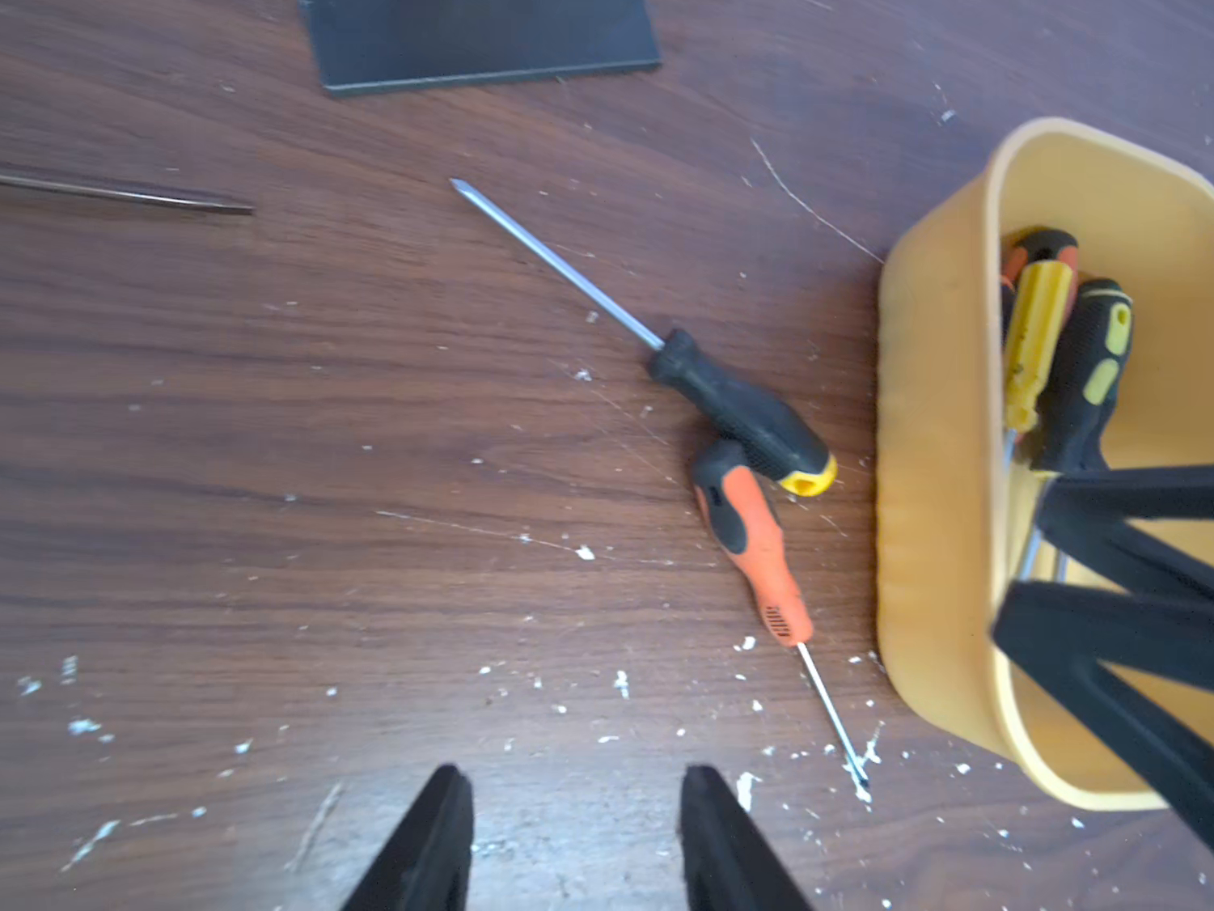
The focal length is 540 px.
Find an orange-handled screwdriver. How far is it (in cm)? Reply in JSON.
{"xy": [738, 514], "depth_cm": 21.1}
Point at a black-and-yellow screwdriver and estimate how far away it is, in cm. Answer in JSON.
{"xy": [749, 413], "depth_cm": 21.7}
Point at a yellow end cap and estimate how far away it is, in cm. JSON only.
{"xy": [808, 484], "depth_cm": 22.5}
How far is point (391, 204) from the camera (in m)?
0.207
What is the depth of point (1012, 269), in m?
0.270
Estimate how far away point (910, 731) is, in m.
0.250
